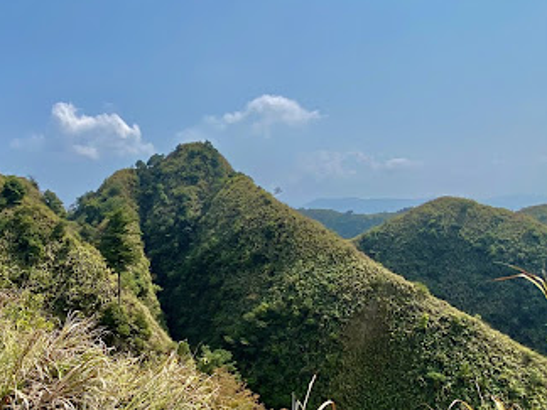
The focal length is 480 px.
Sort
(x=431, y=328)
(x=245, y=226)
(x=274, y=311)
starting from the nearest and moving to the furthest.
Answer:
(x=431, y=328) < (x=274, y=311) < (x=245, y=226)

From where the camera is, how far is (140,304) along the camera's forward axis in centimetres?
3680

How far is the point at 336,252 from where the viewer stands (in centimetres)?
4624

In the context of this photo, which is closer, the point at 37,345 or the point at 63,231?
the point at 37,345

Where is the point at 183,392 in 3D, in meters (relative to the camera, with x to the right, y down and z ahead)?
(-0.66, 1.37, 3.36)

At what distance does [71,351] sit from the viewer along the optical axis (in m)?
3.46

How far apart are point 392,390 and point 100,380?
33860 millimetres

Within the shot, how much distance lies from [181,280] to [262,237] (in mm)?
11951

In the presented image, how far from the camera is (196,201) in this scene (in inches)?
2994

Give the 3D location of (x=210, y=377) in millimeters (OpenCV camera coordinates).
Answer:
(-569, 1523, 4118)

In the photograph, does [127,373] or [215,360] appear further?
[215,360]

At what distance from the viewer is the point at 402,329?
119 ft

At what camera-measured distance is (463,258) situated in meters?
68.5

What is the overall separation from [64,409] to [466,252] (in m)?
71.0

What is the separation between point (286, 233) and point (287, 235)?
451mm

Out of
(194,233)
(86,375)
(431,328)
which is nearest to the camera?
(86,375)

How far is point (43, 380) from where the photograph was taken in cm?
313

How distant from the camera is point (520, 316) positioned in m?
57.1

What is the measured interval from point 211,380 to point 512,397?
3257 cm

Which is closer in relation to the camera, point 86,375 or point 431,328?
point 86,375

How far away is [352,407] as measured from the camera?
111 ft

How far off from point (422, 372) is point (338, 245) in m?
15.6

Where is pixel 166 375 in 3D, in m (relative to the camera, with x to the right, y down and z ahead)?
(-0.82, 1.30, 3.49)
